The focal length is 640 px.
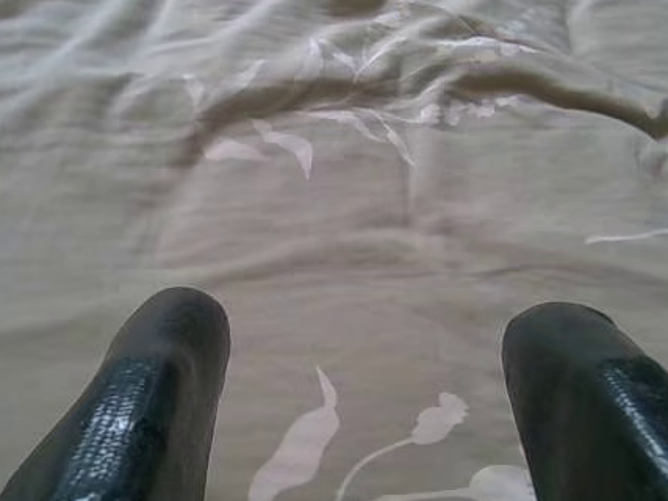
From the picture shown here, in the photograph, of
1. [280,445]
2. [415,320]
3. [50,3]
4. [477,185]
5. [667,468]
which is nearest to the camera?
[667,468]

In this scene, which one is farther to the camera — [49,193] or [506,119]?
[506,119]

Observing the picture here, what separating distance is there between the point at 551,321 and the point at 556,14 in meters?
0.397

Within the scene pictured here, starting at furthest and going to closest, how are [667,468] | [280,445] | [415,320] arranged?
1. [415,320]
2. [280,445]
3. [667,468]

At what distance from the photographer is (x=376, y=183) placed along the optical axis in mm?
337

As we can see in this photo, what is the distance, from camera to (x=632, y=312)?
0.994 ft

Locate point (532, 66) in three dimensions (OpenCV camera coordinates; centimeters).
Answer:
(12.2, -11.3, 39.6)

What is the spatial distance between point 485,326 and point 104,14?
29.5 cm

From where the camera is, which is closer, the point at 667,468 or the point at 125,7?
the point at 667,468

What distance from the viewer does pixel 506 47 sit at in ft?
1.329

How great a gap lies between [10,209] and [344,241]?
166 mm

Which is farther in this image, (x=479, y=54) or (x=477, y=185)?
(x=479, y=54)

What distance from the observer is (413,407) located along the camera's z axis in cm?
26.9

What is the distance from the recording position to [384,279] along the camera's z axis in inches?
11.96

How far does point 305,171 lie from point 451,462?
16.6 cm

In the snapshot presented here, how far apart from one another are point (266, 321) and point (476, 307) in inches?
3.90

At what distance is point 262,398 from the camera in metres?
0.266

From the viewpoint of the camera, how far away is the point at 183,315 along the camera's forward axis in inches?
3.54

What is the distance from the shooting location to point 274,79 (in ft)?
1.214

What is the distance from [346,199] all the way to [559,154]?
12.7 centimetres

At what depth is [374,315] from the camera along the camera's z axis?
0.959ft

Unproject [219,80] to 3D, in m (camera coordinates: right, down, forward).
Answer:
(-0.066, -0.097, 0.367)

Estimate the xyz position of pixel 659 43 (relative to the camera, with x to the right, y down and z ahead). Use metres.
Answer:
(0.214, -0.136, 0.424)
